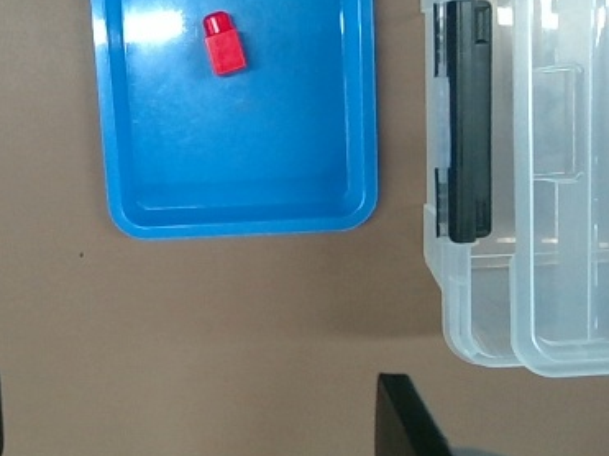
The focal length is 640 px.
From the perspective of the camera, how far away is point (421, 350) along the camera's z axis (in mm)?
703

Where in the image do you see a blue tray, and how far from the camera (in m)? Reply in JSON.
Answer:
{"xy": [127, 199], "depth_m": 0.621}

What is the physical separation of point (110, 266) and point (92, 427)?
0.607 feet

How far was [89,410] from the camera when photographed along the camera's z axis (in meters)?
0.689

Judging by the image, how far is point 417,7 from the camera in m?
0.616

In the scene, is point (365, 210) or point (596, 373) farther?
point (365, 210)

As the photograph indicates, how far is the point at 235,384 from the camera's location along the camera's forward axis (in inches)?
27.37

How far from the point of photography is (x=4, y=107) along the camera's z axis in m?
0.604

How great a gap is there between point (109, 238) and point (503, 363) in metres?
0.386

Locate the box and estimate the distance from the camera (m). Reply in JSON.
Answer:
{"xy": [471, 327], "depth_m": 0.537}

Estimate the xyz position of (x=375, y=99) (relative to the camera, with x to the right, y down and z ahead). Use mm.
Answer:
(67, -125, 617)

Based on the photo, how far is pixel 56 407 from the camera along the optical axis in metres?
0.685

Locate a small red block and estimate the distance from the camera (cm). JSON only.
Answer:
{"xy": [224, 46], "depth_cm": 58.2}

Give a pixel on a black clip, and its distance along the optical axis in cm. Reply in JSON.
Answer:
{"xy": [465, 118], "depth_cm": 47.6}

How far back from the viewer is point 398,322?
2.273 feet

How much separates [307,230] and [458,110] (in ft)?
0.700

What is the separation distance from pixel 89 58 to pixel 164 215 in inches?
6.87

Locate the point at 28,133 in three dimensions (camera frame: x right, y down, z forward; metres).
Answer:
(-0.279, -0.095, 0.612)

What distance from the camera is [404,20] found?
24.34 inches

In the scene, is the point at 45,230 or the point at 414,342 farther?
the point at 414,342
